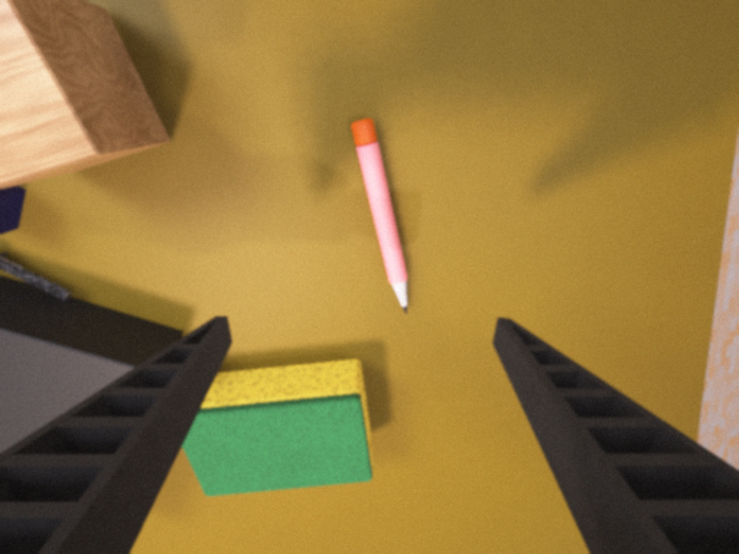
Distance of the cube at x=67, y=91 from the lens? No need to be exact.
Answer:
The camera is 0.11 metres from the cube at x=67, y=91.
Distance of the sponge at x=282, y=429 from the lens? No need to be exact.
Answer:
The camera is 0.20 metres from the sponge at x=282, y=429.
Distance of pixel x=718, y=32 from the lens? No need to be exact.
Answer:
The camera is 0.15 metres from pixel x=718, y=32.
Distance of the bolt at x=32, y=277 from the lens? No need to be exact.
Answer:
The camera is 0.19 metres from the bolt at x=32, y=277.
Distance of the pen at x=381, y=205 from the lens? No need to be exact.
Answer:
The camera is 0.17 metres from the pen at x=381, y=205.
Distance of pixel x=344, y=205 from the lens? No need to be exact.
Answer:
The camera is 0.18 metres from pixel x=344, y=205.
